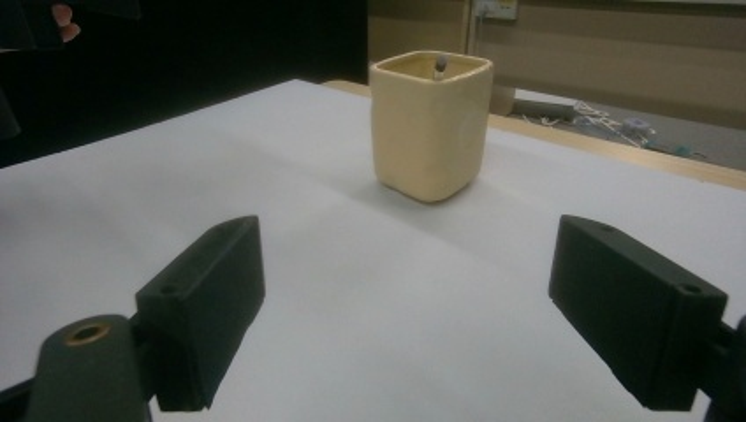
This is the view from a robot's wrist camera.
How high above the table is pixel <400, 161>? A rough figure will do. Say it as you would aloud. four centimetres
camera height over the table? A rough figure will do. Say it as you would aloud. nineteen centimetres
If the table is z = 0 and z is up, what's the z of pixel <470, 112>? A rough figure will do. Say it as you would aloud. eight centimetres
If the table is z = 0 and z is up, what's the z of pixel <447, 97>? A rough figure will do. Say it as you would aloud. ten centimetres
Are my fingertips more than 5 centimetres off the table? yes
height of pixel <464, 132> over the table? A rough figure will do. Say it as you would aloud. six centimetres
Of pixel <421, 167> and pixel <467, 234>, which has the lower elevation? pixel <467, 234>
